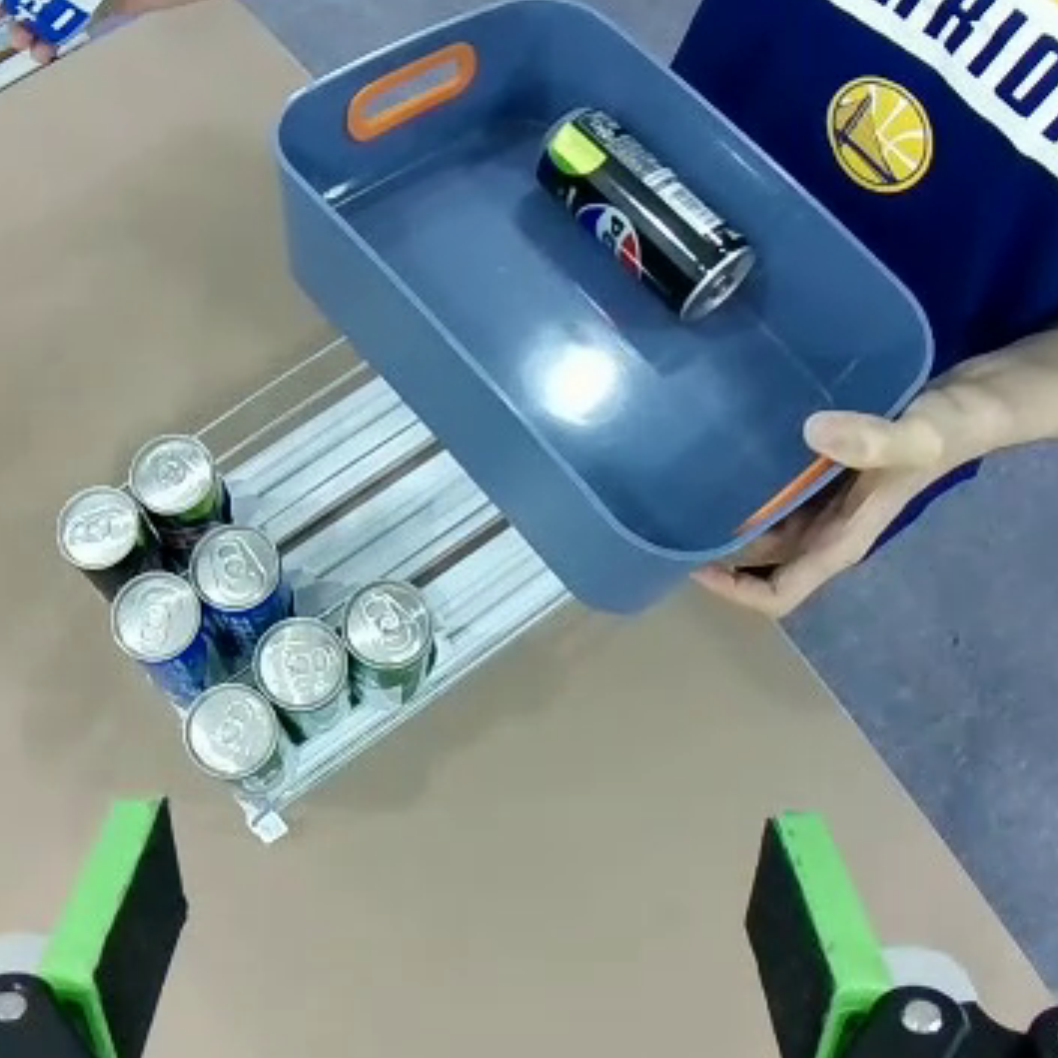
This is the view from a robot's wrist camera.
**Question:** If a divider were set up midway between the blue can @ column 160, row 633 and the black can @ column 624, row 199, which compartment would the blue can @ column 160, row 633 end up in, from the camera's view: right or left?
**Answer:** left

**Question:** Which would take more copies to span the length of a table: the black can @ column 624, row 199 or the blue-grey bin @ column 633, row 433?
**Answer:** the black can

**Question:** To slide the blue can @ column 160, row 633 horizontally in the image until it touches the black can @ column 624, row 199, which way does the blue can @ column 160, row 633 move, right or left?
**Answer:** right

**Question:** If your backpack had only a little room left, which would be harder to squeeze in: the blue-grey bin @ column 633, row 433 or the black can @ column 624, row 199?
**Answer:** the blue-grey bin

